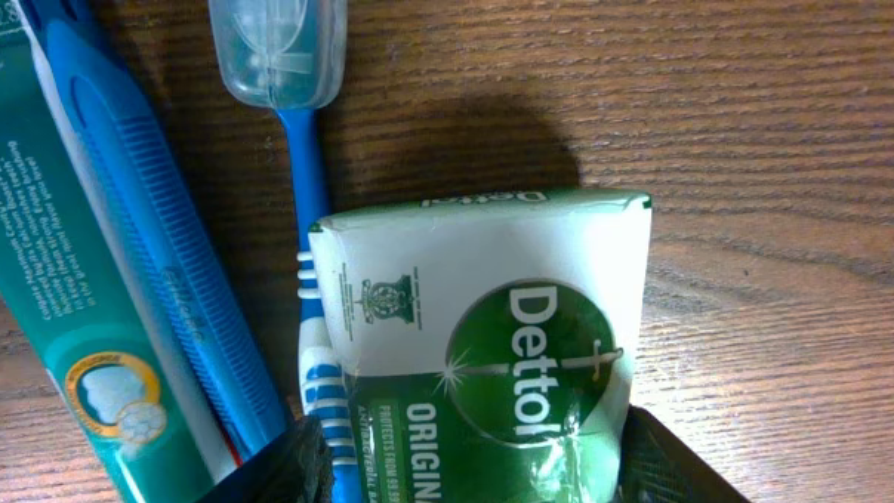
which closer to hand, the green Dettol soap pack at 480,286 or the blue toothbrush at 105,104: The green Dettol soap pack
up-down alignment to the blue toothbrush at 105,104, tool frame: 6.3 cm up
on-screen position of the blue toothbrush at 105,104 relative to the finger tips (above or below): Above
